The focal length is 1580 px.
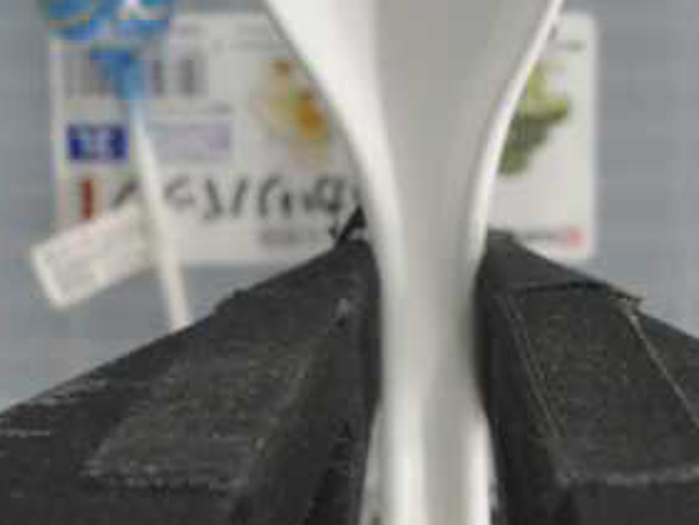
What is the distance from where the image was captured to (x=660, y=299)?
1.108 ft

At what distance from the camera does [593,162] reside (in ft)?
1.096

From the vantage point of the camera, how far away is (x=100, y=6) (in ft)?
0.997

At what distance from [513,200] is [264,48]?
0.061 metres

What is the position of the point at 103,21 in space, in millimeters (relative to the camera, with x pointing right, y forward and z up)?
(-47, 305, 46)

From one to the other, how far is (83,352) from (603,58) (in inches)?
4.97

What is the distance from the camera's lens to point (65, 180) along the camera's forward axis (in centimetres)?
33.4

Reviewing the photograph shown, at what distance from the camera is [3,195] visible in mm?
335

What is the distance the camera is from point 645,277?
33.7 cm

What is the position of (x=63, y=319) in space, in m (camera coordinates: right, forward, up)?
(-0.060, 0.339, -0.012)

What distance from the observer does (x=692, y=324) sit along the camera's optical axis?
0.338 m

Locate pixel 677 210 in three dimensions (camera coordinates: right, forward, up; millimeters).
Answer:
(70, 335, 11)

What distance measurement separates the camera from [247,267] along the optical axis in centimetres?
33.7

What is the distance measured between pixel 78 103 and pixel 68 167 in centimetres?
1.4

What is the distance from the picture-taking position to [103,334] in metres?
0.339

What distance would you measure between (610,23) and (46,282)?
129 millimetres

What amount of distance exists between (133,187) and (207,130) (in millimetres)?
20
